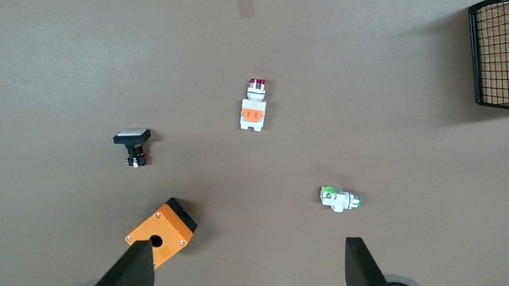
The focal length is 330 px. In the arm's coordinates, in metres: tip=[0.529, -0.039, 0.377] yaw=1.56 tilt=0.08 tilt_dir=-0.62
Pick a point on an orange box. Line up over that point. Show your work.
Orange box: at (161, 230)
Going straight down, the gripper lands at: (276, 124)
Gap right in the image ~ -0.184 m
Gap up in the image ~ -0.157 m
Image right, in the arm's axes = (cos(yaw), sin(yaw)) = (cos(1.56), sin(1.56)) = (0.011, 1.000)
Image up, in the arm's axes = (-sin(yaw), cos(yaw)) = (-1.000, 0.011)
Move = gap right * image right + gap up * image up = -0.184 * (0.011, 1.000) + (-0.157) * (-1.000, 0.011) = (0.155, -0.186) m
New position = tip + move = (0.529, -0.039) + (0.155, -0.186) = (0.684, -0.225) m
Distance to move = sqrt(0.155**2 + (-0.186)**2) = 0.242 m
Lined up to begin with (within 0.02 m)? 0.242 >= 0.02, so no
